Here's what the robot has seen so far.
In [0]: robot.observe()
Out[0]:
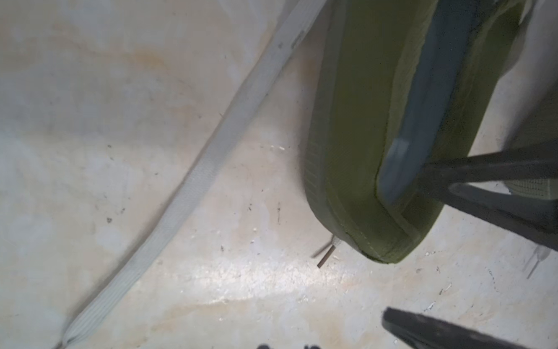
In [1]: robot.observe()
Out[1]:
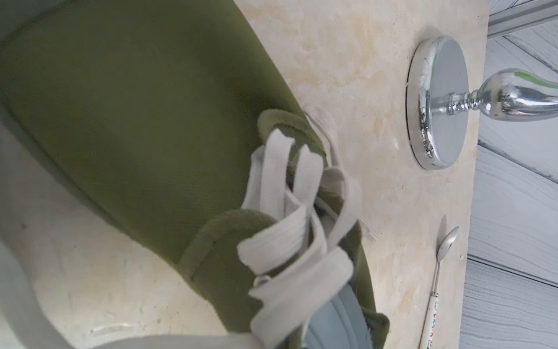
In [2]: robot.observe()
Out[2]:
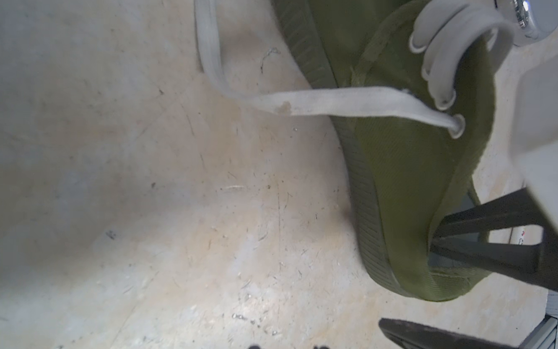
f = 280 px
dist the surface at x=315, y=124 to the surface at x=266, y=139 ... 3.6 cm
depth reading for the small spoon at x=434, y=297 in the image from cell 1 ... 39.4 cm
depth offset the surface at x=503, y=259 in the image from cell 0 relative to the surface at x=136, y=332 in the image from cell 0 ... 9.6 cm
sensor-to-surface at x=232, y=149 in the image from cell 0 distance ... 15.3 cm
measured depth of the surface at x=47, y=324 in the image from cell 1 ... 10.6 cm
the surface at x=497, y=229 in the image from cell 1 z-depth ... 54.1 cm
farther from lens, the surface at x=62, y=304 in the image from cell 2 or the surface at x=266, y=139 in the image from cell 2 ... the surface at x=266, y=139 in the image from cell 2
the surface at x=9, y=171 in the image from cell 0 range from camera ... 12.4 cm
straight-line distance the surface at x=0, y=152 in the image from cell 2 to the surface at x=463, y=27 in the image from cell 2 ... 17.3 cm
